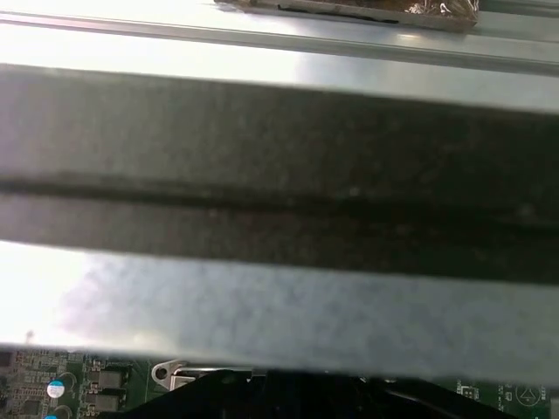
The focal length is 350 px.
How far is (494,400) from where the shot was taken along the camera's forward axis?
0.551 feet

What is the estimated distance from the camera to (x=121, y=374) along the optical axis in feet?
0.52

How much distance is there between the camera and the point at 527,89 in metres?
0.21

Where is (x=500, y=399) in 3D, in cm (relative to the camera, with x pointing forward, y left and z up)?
(16.8, -10.9, -9.1)

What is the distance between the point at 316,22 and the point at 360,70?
4.0 cm

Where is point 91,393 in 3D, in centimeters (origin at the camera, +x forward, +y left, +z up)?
(16.0, 8.7, -8.4)

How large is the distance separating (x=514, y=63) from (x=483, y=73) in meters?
0.02

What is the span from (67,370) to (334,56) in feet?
0.73

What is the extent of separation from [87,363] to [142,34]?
0.18 meters

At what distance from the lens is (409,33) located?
21.2 cm

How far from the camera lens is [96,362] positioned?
0.16 m

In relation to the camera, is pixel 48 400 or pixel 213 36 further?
pixel 213 36

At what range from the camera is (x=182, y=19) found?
20.9 cm

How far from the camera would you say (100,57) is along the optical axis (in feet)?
0.67

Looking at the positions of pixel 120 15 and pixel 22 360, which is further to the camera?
pixel 120 15

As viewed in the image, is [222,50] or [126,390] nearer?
[126,390]

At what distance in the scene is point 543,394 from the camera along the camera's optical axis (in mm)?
169

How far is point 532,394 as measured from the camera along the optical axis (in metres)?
0.17

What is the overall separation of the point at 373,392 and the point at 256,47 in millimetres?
198

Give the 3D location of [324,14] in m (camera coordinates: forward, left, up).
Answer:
(0.211, -0.029, 0.122)
